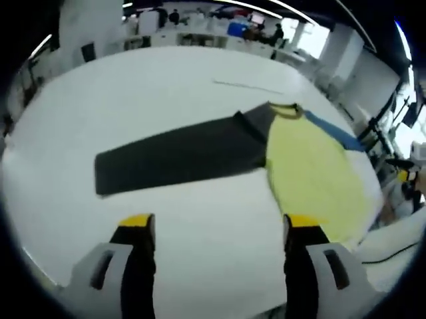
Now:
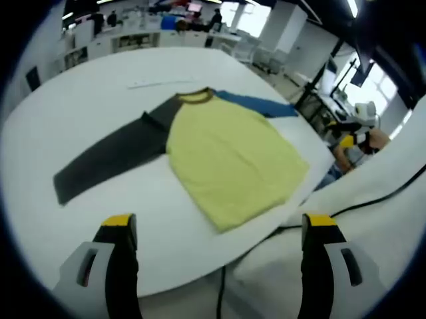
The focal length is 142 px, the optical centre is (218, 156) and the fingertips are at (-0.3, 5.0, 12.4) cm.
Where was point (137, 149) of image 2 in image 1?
[230, 153]
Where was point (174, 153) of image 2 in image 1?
[274, 168]
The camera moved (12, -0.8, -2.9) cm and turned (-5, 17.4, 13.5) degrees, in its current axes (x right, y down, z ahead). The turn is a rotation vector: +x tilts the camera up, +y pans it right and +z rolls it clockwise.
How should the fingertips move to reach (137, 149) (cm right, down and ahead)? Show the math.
Match in image 1: (230, 153)
Lens distortion: too large to triangulate
Depth by eye ~ 27.6 cm
Right of the camera ~ -17.9 cm
Down from the camera ~ -1.6 cm
From the fingertips = (right, down, depth) - fingertips = (-17.9, -1.6, 27.6) - (-0.3, 5.0, 12.4) = (-17.6, -6.6, 15.2) cm
Between the fingers? no
